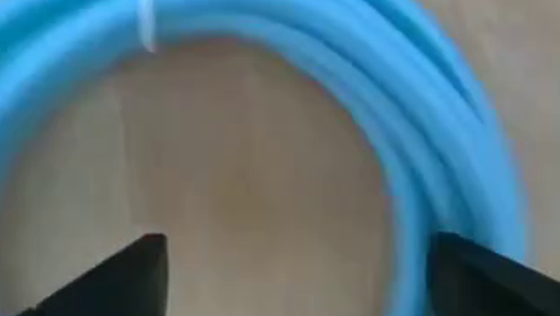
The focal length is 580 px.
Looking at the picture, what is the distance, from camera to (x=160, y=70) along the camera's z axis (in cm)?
11.6

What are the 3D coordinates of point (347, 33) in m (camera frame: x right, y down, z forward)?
(0.012, -0.022, 0.104)

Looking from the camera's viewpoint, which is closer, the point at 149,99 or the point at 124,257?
the point at 124,257

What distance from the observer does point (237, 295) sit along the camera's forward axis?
127 millimetres

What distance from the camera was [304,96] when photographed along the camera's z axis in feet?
0.393

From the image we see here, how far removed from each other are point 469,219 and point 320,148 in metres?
0.032

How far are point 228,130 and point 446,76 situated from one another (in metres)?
0.044

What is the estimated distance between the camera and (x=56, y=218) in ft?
0.391

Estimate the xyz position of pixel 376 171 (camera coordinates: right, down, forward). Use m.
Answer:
(0.020, 0.003, 0.125)

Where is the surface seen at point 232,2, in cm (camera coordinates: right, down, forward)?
(-0.9, -2.8, 10.2)

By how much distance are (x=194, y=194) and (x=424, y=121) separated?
4.8 cm

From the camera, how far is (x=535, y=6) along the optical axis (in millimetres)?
122

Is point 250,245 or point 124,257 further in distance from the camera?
point 250,245

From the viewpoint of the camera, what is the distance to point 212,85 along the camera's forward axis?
11.7cm

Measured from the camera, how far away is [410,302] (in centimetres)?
12.1

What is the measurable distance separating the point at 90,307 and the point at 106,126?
0.052 meters

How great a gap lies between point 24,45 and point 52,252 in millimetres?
44

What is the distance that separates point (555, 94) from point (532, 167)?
16 millimetres

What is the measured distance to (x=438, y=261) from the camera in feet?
0.341

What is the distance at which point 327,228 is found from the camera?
0.126 metres
